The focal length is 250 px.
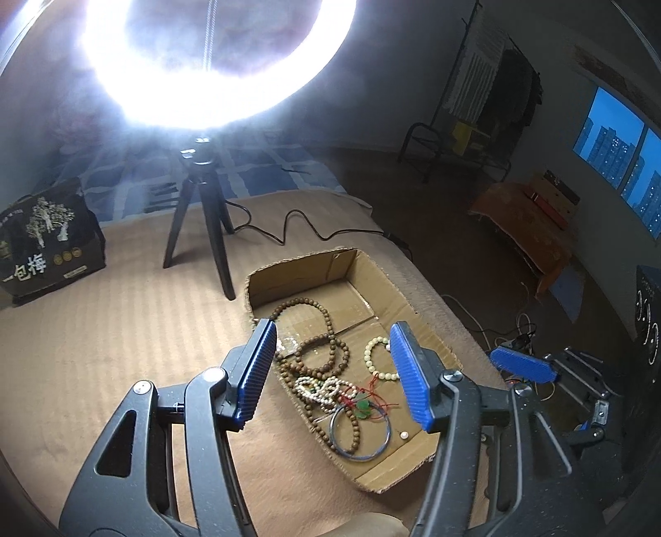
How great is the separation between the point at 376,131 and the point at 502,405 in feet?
6.68

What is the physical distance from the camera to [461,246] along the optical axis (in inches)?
46.69

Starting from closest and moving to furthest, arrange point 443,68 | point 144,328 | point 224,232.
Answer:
1. point 144,328
2. point 224,232
3. point 443,68

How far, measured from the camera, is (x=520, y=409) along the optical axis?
0.05 m

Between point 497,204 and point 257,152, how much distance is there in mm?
1377

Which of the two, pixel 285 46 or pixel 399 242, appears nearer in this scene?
pixel 285 46

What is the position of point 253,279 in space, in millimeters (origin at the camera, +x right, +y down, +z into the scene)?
(-88, 21, 277)

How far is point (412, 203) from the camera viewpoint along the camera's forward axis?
4.557 feet

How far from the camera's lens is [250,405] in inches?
2.88

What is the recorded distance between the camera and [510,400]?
0.199 feet

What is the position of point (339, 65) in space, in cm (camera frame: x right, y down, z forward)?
(5.5, -125.0, 127.6)

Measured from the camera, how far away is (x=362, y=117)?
164.5cm

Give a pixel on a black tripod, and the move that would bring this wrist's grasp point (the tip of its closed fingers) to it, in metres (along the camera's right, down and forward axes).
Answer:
(215, 233), offset (-0.139, -0.068, 0.152)

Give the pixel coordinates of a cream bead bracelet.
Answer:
(378, 357)

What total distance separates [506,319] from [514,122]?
1878 mm

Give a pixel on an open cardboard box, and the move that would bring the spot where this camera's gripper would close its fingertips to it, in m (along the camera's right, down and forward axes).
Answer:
(380, 277), offset (0.065, -0.012, 0.200)

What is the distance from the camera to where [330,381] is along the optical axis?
0.26 meters

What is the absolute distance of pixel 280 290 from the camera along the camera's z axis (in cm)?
32.0

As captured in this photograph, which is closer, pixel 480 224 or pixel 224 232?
pixel 224 232

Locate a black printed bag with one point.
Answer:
(46, 240)

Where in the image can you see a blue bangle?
(360, 432)

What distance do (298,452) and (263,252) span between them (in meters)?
0.29
